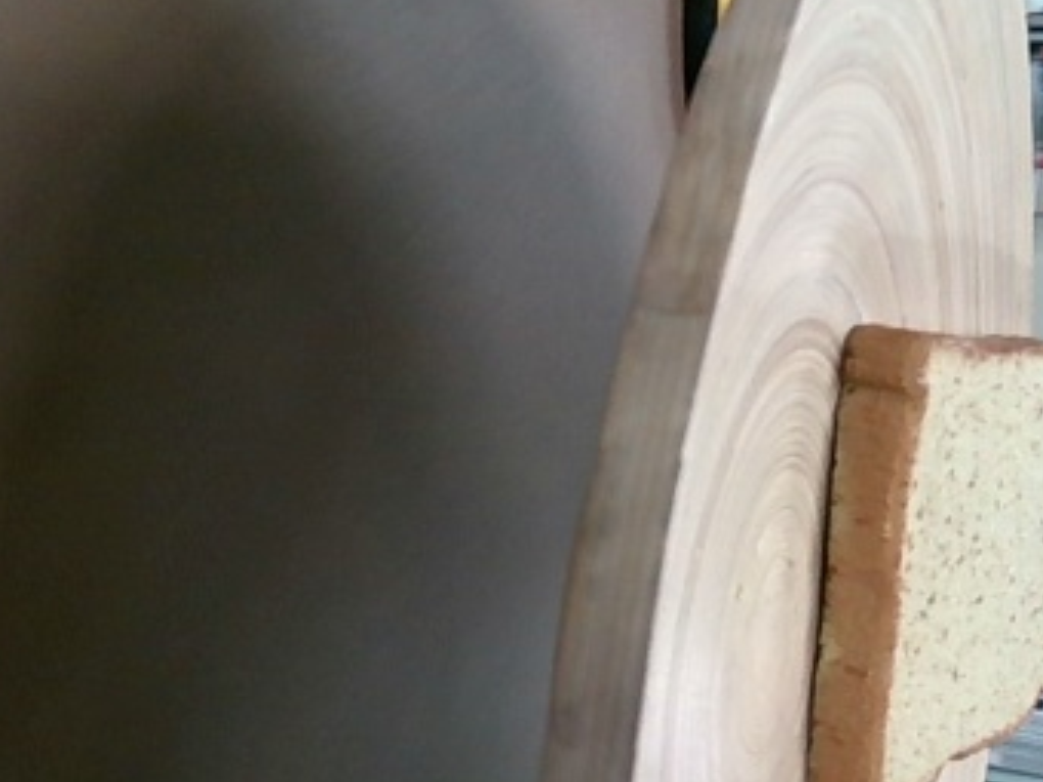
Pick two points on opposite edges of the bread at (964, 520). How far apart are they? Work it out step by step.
Actual size ≈ 8.5 cm
Edge pixels: (944, 765), (980, 338)
Size in pixels = √((980 - 944)² + (765 - 338)²) = 429 px
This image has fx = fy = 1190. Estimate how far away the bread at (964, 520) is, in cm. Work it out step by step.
Depth = focal length × actual size / size in pixels = 1190 × 8.5 / 429 = 23.6 cm
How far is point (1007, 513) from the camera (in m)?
0.238
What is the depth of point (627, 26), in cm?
32.9
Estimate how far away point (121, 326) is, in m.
0.162
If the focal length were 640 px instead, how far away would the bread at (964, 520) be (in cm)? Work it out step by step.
Depth = focal length × actual size / size in pixels = 640 × 8.5 / 429 = 12.7 cm
